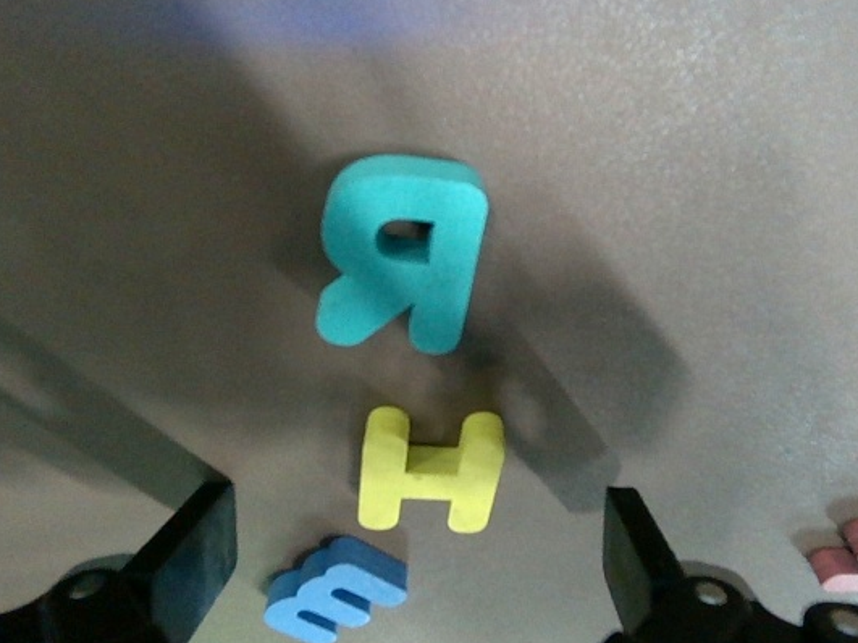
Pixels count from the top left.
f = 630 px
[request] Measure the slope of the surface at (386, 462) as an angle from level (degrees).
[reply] 7
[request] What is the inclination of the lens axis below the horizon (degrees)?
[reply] 53
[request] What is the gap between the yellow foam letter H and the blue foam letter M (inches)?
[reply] 1
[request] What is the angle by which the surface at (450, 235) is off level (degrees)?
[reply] 1
